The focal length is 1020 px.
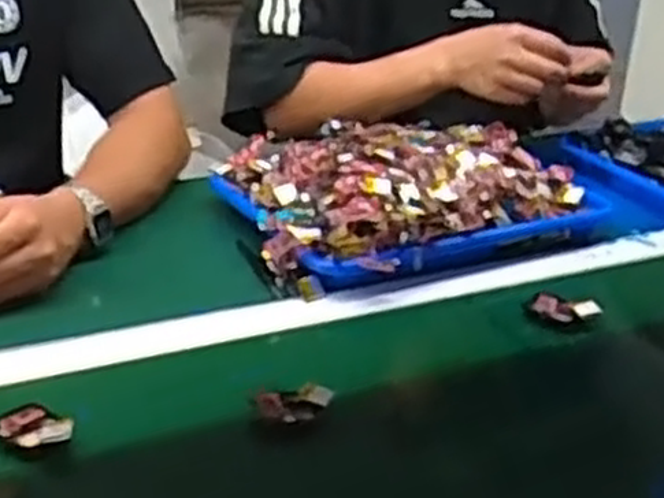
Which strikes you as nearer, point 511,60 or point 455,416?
point 511,60

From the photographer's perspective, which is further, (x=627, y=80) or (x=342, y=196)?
(x=627, y=80)

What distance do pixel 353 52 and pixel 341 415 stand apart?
1.580 feet

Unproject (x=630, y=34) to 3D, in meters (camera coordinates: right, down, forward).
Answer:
(0.734, -0.526, 2.541)

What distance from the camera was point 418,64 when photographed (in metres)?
1.14

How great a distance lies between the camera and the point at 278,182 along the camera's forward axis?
0.92 m

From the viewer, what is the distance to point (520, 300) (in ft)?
2.75

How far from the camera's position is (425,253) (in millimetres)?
863

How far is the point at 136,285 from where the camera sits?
0.90 m

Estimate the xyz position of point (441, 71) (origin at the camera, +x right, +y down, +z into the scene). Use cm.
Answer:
(11.9, -19.2, 112.0)

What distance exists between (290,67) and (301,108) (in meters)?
0.05

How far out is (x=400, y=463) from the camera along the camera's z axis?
4.397 feet

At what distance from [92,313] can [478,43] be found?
49.3 cm

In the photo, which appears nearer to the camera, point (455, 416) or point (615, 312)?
point (455, 416)

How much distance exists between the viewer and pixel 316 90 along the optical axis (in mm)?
1186

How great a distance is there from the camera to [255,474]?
139.3 cm

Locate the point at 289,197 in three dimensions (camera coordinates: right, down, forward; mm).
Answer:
(-37, -45, 903)

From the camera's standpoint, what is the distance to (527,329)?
0.84m

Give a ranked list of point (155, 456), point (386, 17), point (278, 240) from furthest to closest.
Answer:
1. point (155, 456)
2. point (386, 17)
3. point (278, 240)

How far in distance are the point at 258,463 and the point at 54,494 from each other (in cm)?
27.8

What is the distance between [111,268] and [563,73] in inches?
20.39

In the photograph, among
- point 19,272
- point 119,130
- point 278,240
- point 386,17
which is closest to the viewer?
point 19,272

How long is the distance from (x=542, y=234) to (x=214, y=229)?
303mm
